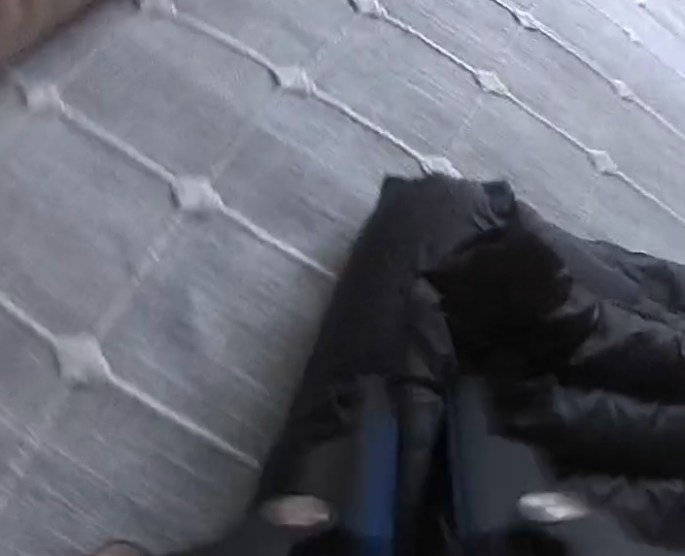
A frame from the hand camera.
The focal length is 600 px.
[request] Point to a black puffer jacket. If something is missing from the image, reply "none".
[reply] (638, 372)
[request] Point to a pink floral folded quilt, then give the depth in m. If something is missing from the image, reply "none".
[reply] none
